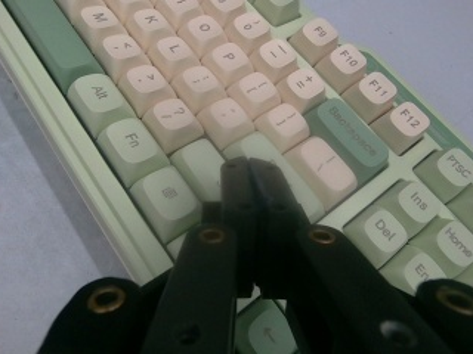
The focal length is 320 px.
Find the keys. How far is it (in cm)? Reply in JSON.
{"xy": [204, 67], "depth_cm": 13.3}
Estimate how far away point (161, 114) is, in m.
0.118
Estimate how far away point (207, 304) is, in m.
0.055
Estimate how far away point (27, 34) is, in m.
0.130
